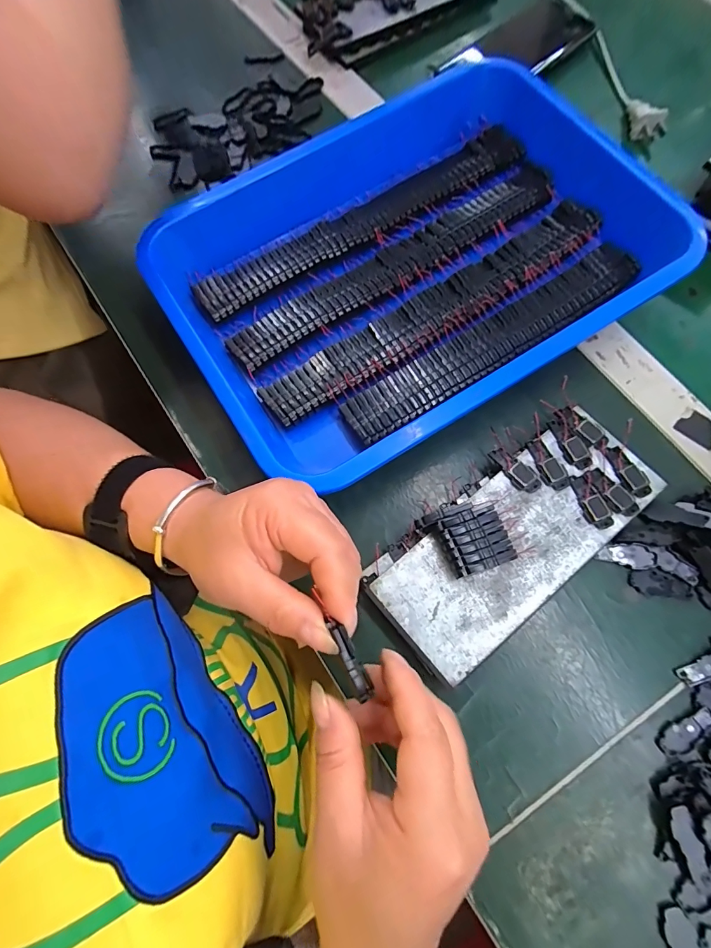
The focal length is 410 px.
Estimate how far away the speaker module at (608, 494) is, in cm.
27.3
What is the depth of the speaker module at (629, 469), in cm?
27.8
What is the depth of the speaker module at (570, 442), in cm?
28.3
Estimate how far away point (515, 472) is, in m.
0.280
